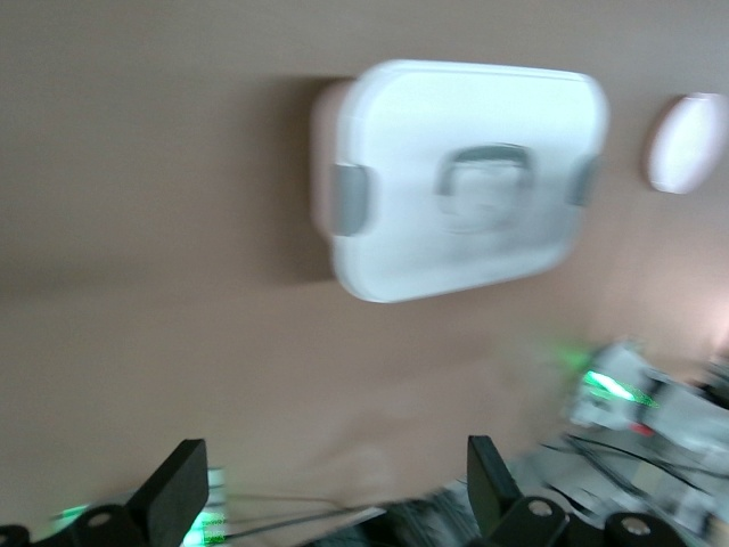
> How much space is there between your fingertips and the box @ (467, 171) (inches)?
Roughly 14.5 inches.
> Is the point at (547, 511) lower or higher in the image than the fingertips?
Lower.
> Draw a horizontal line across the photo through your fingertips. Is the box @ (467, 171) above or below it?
Above.
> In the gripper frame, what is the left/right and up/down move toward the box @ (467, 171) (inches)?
4.5 inches to the right, 5.8 inches up.
